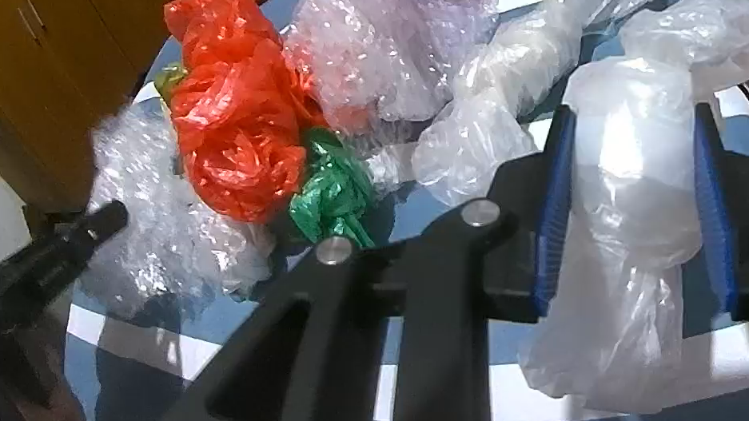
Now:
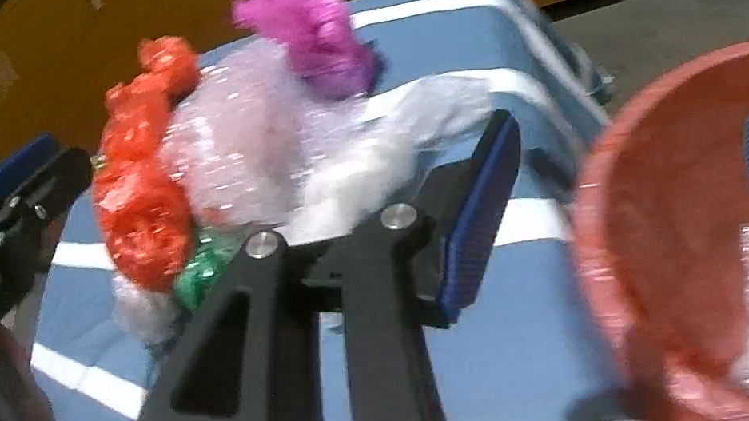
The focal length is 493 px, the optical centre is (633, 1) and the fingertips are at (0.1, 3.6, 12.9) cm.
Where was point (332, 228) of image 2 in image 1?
[503, 118]
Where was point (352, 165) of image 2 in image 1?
[519, 48]
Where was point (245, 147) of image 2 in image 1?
[389, 32]
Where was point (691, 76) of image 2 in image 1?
out of view
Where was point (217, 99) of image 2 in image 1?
out of view
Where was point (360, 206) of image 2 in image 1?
[527, 94]
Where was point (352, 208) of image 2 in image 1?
[519, 96]
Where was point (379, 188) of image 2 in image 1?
[549, 72]
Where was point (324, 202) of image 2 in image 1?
[488, 90]
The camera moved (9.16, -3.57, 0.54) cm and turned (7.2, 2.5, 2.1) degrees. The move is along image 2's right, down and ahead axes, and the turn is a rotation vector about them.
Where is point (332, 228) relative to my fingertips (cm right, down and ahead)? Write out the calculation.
Same point in image 1: (503, 118)
Lens distortion: too large to triangulate
Estimated depth ≈ 20.3 cm
Right of the camera ≈ -15.9 cm
Down from the camera ≈ 12.0 cm
Offset = (right, down, depth) - fingertips = (-15.9, 12.0, 20.3) - (0.1, 3.6, 12.9) = (-16.0, 8.4, 7.4) cm
Would the fingertips close on that exact spot? no
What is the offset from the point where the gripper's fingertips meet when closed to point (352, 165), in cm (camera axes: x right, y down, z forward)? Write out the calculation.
Same point in image 1: (519, 48)
Lens distortion: too large to triangulate
Estimated depth ≈ 23.5 cm
Right of the camera ≈ -16.0 cm
Down from the camera ≈ 9.3 cm
Offset = (right, down, depth) - fingertips = (-16.0, 9.3, 23.5) - (0.1, 3.6, 12.9) = (-16.1, 5.7, 10.6) cm
Would the fingertips close on that exact spot? no
